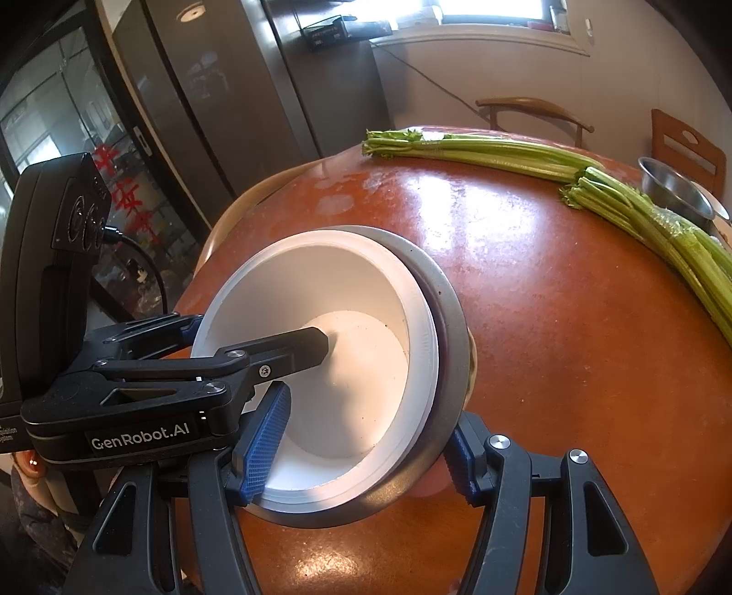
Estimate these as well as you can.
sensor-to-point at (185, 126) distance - 31.9 in.
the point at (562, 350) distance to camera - 7.2 in.
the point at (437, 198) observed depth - 13.4 in.
